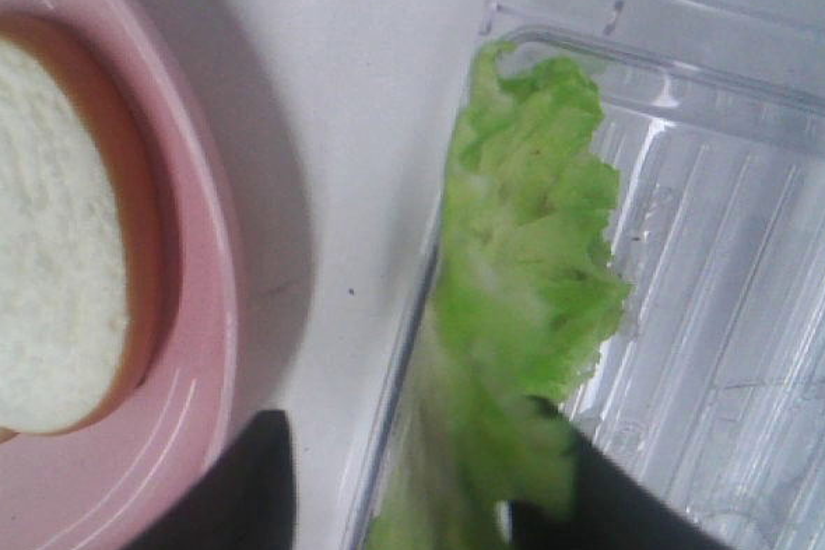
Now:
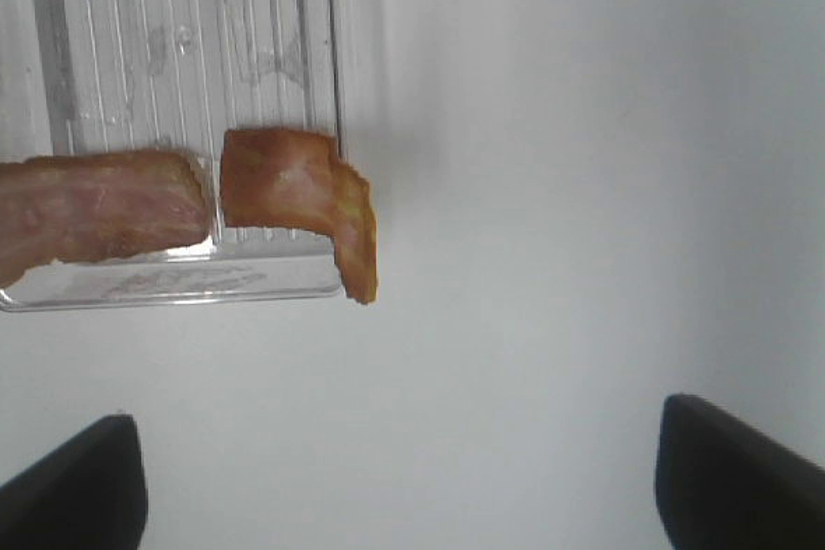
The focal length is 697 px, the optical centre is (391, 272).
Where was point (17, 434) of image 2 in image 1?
out of view
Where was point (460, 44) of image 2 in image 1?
out of view
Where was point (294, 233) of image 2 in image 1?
out of view
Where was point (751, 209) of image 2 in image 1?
out of view
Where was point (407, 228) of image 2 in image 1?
out of view
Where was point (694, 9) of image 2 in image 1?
out of view
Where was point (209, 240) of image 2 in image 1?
out of view
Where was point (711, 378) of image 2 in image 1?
out of view
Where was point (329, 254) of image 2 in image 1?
out of view
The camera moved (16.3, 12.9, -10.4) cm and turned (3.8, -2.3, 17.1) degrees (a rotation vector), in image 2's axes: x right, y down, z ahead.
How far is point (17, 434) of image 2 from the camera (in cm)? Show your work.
In image 1: out of view, so can't triangulate
Estimated depth ≈ 31.3 cm
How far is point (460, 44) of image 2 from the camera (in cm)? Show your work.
In image 1: out of view, so can't triangulate
Estimated depth ≈ 28.2 cm
